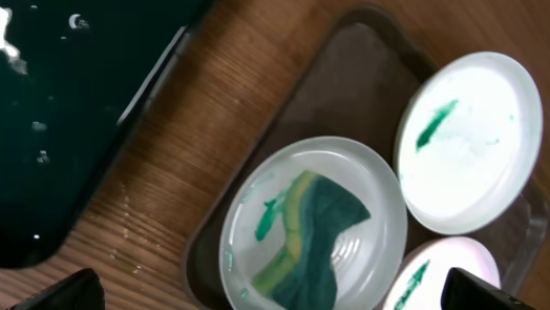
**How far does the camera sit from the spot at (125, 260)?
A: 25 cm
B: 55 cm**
A

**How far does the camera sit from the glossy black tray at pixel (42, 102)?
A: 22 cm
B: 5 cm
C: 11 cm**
A

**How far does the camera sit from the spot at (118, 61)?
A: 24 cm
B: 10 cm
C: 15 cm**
A

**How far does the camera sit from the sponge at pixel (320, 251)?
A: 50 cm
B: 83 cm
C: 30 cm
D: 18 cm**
C

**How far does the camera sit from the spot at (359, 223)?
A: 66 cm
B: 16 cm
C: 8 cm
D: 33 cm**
D

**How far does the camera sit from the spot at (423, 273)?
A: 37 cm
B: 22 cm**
A

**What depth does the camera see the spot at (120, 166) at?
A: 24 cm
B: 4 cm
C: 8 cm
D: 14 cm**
A

